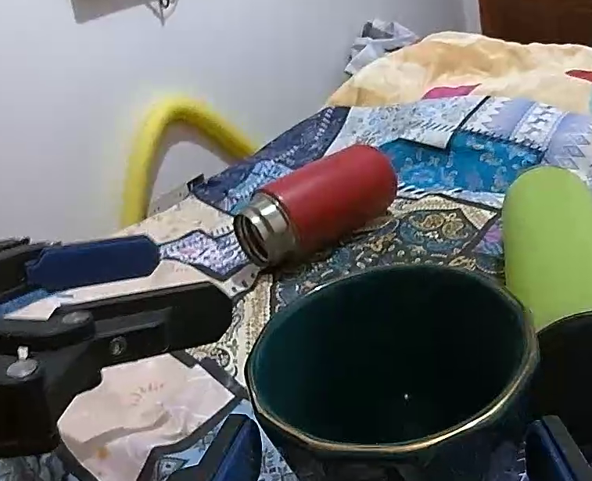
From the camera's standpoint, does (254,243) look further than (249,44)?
No

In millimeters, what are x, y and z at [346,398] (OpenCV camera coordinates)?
(15, 50, 148)

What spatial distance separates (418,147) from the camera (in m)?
0.602

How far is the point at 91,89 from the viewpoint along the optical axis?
1.190 m

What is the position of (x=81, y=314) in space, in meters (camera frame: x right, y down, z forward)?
(-0.055, 0.017, 0.114)

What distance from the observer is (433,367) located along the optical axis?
0.473ft

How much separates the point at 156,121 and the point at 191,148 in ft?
0.557

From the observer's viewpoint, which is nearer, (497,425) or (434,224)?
(497,425)

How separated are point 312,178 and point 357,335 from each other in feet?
0.697

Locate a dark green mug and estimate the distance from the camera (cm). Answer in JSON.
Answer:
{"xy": [397, 367], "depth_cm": 14.9}

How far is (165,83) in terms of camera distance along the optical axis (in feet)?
4.433

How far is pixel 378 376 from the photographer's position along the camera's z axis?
150 millimetres

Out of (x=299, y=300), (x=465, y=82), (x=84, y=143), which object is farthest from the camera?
(x=84, y=143)

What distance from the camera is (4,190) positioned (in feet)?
3.516

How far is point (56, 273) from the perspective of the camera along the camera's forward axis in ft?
0.595

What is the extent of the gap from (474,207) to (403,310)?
257 mm

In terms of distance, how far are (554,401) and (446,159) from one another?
45.9cm

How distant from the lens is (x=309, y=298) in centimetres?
14.2
